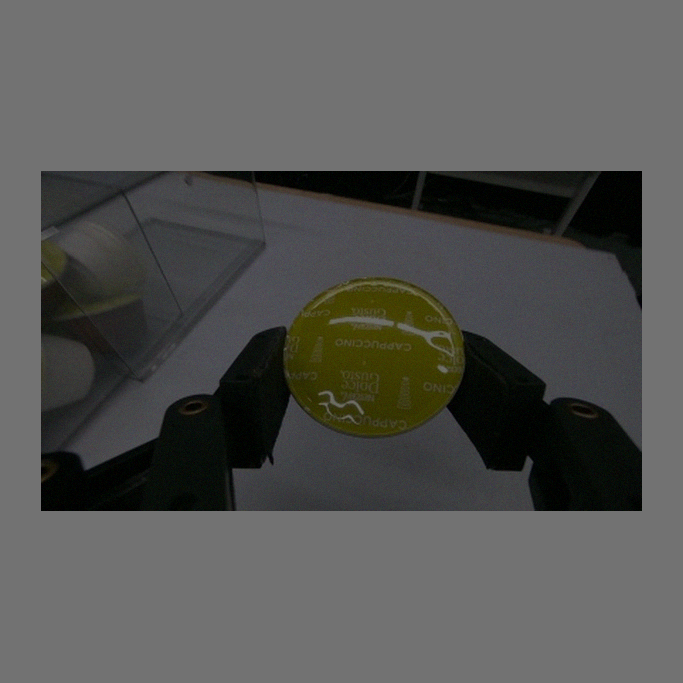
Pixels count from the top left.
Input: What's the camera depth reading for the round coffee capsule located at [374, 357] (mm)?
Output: approx. 85mm
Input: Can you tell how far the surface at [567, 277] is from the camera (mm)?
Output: approx. 315mm
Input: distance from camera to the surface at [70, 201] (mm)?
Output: approx. 152mm
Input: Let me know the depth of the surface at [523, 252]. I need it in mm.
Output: approx. 343mm
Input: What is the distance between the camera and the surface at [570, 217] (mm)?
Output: approx. 1352mm
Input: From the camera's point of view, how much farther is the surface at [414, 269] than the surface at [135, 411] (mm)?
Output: approx. 115mm
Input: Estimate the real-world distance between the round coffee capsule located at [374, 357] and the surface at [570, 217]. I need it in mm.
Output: approx. 1710mm
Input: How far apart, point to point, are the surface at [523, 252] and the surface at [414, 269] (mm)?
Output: approx. 136mm
